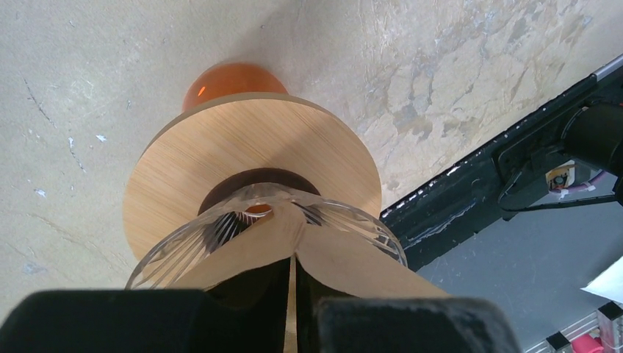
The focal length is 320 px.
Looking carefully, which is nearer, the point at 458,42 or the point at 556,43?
the point at 458,42

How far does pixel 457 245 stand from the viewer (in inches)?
16.02

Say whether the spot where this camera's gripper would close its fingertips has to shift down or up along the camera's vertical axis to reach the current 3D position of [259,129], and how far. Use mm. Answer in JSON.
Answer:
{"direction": "up", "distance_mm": 44}

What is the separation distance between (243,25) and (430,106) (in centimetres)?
18.4

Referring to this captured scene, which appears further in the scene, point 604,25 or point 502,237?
point 502,237

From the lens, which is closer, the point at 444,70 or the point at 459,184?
the point at 444,70

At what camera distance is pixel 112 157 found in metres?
0.26

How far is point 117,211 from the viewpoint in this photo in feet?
0.92

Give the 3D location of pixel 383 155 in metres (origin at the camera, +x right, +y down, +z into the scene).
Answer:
(0.068, -0.024, 0.319)

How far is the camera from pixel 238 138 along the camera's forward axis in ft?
0.41

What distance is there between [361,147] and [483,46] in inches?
8.88

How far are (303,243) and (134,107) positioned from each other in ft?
0.71

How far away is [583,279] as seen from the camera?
1.738 ft

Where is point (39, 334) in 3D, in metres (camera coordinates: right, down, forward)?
(-0.027, 0.015, 0.030)

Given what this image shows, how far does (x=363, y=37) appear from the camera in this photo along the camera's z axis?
0.26 metres

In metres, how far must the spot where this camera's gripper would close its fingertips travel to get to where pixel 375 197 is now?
0.04

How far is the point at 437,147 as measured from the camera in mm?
330

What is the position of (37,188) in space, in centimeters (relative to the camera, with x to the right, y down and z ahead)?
(-22.6, 0.7, 25.4)

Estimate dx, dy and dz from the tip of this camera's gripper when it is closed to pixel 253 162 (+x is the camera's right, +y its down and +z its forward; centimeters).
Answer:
(-1.8, -3.2, -1.7)

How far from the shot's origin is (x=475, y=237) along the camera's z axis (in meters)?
0.41

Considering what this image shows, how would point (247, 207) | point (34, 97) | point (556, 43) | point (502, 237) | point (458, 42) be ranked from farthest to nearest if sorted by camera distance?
point (502, 237)
point (556, 43)
point (458, 42)
point (34, 97)
point (247, 207)

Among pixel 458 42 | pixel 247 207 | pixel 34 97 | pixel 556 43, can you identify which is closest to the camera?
pixel 247 207

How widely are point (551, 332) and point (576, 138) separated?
46.9 cm

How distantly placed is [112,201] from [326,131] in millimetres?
236

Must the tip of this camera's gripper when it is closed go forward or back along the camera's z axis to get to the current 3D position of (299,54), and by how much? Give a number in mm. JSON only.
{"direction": "forward", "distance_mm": 103}

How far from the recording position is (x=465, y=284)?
454 mm

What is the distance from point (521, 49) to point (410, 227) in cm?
21.3
